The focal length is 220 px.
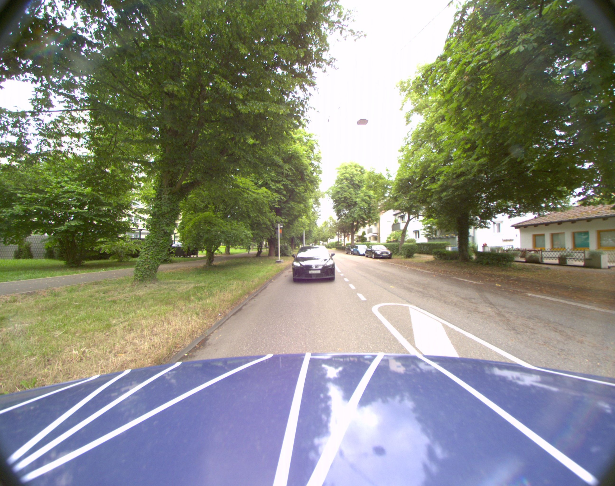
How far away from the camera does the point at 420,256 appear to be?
2112 centimetres

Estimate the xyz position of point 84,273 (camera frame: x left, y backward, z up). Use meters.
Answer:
(10.57, -10.17, -1.34)

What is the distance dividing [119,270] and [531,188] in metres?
22.1

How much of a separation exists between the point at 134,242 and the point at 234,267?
42.7 ft

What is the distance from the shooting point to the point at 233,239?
32.3 feet

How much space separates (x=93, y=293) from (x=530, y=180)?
1830cm

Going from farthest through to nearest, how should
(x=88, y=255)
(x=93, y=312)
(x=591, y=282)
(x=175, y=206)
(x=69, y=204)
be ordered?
(x=88, y=255) > (x=69, y=204) > (x=591, y=282) > (x=175, y=206) > (x=93, y=312)

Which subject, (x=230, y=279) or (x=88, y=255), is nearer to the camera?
(x=230, y=279)

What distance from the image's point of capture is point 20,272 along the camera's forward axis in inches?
441

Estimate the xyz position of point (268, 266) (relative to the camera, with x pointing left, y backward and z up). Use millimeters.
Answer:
(2795, -15142, -1453)

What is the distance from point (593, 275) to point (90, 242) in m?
26.8

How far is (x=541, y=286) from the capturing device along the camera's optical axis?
315 inches

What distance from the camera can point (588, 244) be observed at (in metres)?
13.2

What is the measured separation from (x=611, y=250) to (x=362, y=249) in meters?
18.4

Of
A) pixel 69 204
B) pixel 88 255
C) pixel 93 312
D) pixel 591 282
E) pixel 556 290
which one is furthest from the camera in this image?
pixel 88 255

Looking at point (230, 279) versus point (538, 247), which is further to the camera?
point (538, 247)

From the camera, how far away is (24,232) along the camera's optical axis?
10.8 metres

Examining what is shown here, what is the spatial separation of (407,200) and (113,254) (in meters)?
23.6

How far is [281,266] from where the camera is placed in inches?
596

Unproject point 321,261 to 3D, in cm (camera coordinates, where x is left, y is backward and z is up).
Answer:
(-55, -917, -67)

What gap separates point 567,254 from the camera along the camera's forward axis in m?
12.1

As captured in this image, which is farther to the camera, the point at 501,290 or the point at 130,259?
the point at 130,259

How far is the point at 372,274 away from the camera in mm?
11164
